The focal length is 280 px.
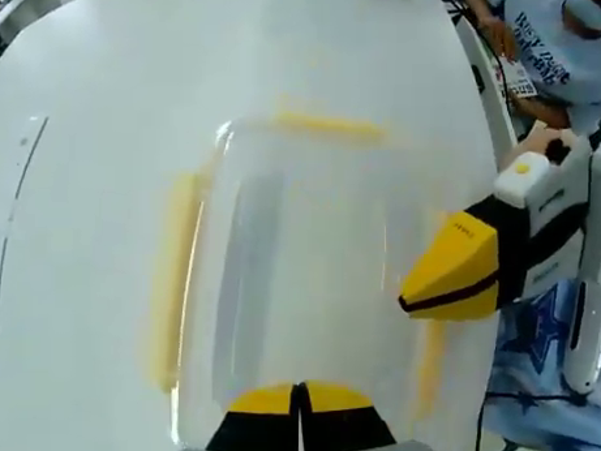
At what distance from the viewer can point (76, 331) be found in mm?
171

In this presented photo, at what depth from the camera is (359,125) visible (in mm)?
232

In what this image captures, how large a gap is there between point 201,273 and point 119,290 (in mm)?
76

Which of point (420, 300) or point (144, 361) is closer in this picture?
point (420, 300)

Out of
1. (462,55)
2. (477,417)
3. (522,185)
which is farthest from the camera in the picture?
(462,55)

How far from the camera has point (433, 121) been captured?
242 mm

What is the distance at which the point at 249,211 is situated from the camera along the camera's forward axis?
0.206 metres

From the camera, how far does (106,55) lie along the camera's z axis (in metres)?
0.256

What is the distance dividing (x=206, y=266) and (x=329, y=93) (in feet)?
0.622

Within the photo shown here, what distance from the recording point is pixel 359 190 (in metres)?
0.216

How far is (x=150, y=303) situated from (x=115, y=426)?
129 millimetres

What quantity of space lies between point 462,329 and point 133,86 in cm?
40.6

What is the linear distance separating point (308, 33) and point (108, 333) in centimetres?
36.7

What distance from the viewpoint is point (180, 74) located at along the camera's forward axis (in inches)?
9.53

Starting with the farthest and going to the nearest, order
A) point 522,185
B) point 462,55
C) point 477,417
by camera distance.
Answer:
1. point 462,55
2. point 477,417
3. point 522,185

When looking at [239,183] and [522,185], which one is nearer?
[522,185]

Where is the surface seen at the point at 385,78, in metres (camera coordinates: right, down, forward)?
(0.089, -0.156, 0.252)

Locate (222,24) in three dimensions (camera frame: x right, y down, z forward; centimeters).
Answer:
(-9.5, -25.7, 26.8)

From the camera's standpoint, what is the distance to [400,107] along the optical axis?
242 millimetres

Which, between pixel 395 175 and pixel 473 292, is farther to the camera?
pixel 395 175

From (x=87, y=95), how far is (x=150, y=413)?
1.165ft

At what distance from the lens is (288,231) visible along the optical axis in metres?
0.204

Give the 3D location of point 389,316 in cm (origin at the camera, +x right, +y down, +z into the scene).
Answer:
(6.7, 6.7, 19.2)
